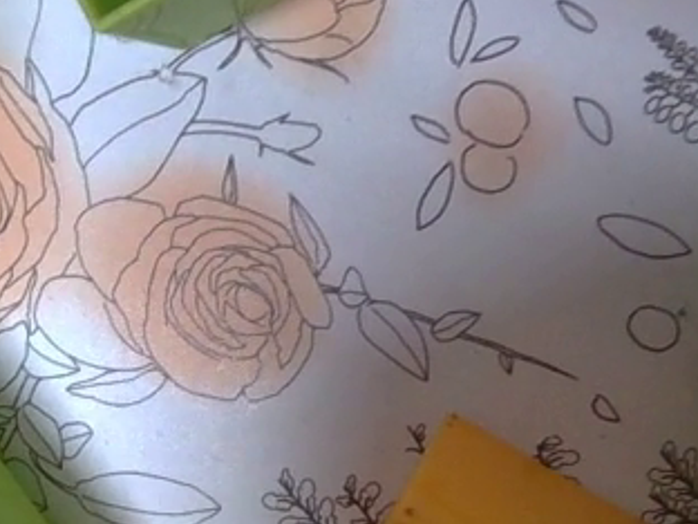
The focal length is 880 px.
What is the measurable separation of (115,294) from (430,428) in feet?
0.147

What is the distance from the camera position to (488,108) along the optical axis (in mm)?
103

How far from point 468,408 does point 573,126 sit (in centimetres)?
3.7

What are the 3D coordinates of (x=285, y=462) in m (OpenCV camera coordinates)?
(-0.008, 0.026, 0.117)

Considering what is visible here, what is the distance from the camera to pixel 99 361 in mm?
122

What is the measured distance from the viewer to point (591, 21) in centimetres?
9.9

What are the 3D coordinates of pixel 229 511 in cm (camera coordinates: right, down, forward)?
(-1.6, 3.3, 12.0)

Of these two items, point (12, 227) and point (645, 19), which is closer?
point (645, 19)

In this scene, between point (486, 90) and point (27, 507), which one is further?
point (27, 507)

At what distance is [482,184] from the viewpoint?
105mm

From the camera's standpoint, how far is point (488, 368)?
4.25 inches

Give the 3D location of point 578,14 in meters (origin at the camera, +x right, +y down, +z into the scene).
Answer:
(0.027, -0.029, 0.099)

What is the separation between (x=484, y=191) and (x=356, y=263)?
0.72 inches

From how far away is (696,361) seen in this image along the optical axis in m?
0.101

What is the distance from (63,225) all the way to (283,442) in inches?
1.58

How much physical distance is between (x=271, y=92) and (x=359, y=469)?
49 millimetres

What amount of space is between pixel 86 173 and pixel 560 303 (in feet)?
0.206

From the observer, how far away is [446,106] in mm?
105

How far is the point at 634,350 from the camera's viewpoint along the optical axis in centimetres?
10.3

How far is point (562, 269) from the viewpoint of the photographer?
0.104m

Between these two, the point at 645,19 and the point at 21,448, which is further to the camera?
the point at 21,448
